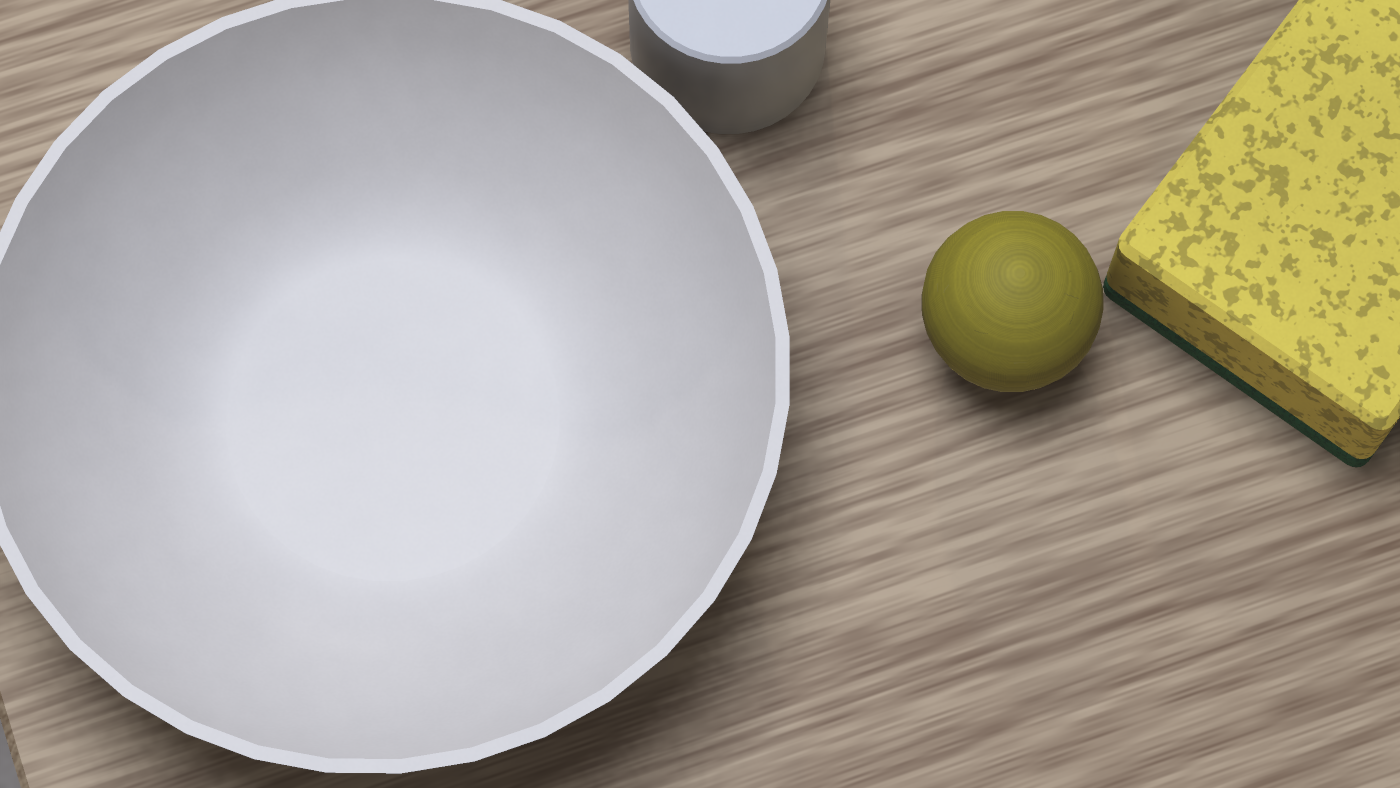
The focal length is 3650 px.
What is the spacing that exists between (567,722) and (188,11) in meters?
0.204

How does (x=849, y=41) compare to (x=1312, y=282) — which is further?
(x=849, y=41)

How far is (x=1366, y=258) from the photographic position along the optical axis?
0.799 m

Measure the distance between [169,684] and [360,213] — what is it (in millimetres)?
124

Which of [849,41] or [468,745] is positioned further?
[849,41]

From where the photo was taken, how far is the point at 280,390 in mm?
820

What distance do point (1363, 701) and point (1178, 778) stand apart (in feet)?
0.147

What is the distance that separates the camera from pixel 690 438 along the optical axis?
0.802 m

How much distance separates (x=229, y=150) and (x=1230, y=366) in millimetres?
229

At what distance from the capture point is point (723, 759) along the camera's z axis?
0.801 meters

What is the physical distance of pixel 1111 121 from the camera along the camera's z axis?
2.767 ft

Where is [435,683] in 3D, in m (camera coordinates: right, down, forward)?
(-0.057, 0.062, 0.789)

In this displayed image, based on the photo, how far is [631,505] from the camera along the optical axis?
0.805 meters

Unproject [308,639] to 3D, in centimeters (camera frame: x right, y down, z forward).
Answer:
(-8.6, 5.4, 79.9)

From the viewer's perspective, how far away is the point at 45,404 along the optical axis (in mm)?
796

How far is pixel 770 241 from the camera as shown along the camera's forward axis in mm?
835
